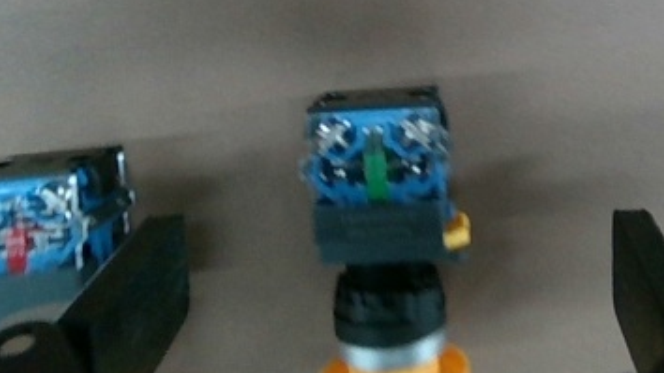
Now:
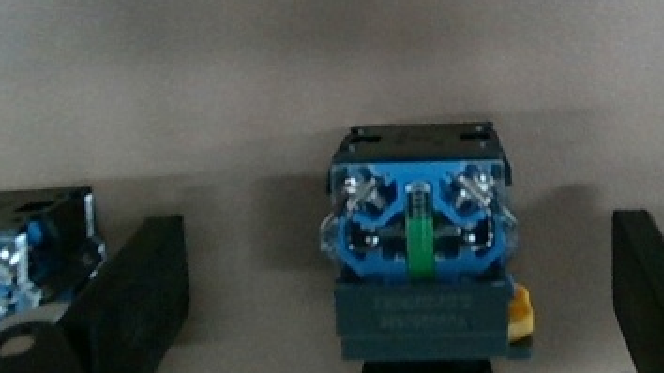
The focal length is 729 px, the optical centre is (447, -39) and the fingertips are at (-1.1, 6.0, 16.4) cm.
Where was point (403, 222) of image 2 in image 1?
[362, 157]
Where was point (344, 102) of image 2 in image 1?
[321, 70]
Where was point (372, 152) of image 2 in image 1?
[337, 106]
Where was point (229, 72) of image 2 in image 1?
[228, 52]
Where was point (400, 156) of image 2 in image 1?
[358, 107]
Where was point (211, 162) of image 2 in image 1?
[216, 120]
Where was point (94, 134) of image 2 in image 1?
[125, 101]
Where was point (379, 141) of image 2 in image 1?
[345, 99]
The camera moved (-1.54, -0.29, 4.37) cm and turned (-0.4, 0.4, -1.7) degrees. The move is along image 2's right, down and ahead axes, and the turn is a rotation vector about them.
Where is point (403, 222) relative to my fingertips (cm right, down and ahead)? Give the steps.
In image 1: (362, 157)
Lens distortion: small
Without the rotation = (362, 157) rotated by (0.4, -0.4, 1.7) degrees = (351, 149)
Parallax in y = 149 - 222 = -73 px
Pixels from centre = 149 - (-39) = 188 px
Depth = (focal length * move down - pixels from centre * move ahead) / parallax = (729 * (-0.29) - 188 * 4.37) / (-73) = (-211.41 - 821.56) / (-73) = -1032.97 / (-73) = 14.2 cm
Right of the camera = (x - centre x) * depth / focal length = (403 - 447) * 14.2 / 729 = -0.9 cm
Down from the camera = (y - centre y) * depth / focal length = (222 - (-39)) * 14.2 / 729 = 5.1 cm
Offset = (right, down, depth) - fingertips = (-0.9, 5.1, 14.2) - (-1.1, 6.0, 16.4) = (0.2, -0.9, -2.2) cm
Between the fingers? maybe
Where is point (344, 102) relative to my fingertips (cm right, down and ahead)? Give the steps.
In image 1: (321, 70)
Lens distortion: small
Without the rotation = (321, 70) rotated by (0.4, -0.4, 1.7) degrees = (313, 61)
Parallax in y = 61 - 102 = -41 px
Pixels from centre = 61 - (-39) = 100 px
Depth = (focal length * move down - pixels from centre * move ahead) / parallax = (729 * (-0.29) - 100 * 4.37) / (-41) = (-211.41 - 437) / (-41) = -648.41 / (-41) = 15.8 cm
Right of the camera = (x - centre x) * depth / focal length = (344 - 447) * 15.8 / 729 = -2.2 cm
Down from the camera = (y - centre y) * depth / focal length = (102 - (-39)) * 15.8 / 729 = 3.1 cm
Offset = (right, down, depth) - fingertips = (-2.2, 3.1, 15.8) - (-1.1, 6.0, 16.4) = (-1.1, -2.9, -0.6) cm
Between the fingers? no
